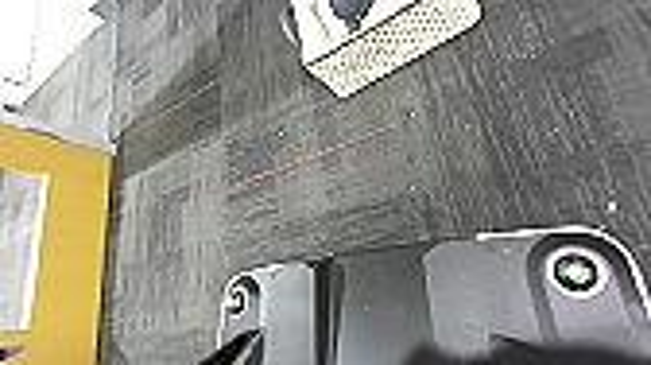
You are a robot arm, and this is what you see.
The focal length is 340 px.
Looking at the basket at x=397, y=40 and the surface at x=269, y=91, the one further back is the surface at x=269, y=91.
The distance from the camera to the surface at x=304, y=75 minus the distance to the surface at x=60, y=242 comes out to -0.32 metres.
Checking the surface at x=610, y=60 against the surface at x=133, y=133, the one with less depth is the surface at x=610, y=60.
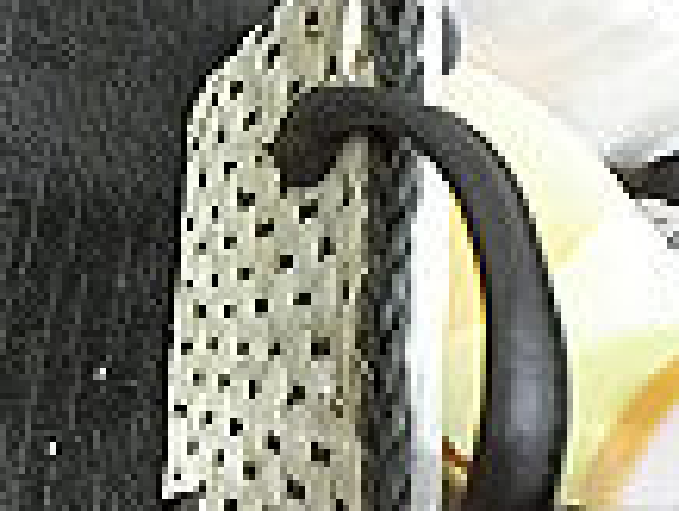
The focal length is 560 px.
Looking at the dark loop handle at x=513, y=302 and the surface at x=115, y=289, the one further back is the surface at x=115, y=289.
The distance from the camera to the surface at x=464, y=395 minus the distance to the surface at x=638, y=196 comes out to -0.17 metres.
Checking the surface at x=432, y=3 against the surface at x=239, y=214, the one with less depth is the surface at x=432, y=3.
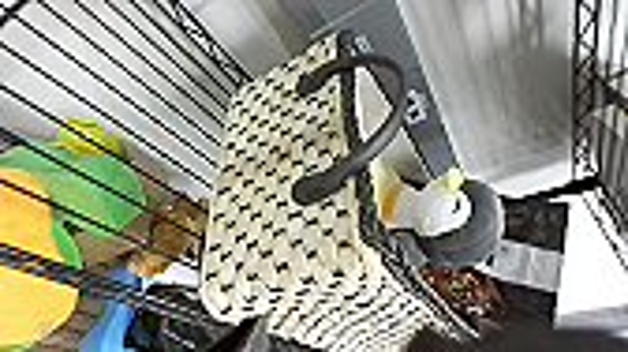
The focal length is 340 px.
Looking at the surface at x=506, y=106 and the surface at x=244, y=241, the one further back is the surface at x=506, y=106.
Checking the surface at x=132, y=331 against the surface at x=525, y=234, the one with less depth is the surface at x=525, y=234.
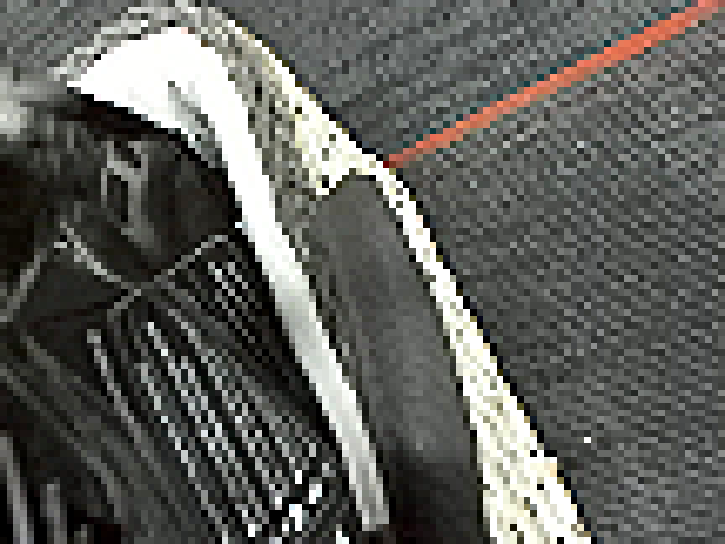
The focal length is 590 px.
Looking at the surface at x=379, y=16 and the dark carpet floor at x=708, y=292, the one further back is the surface at x=379, y=16.
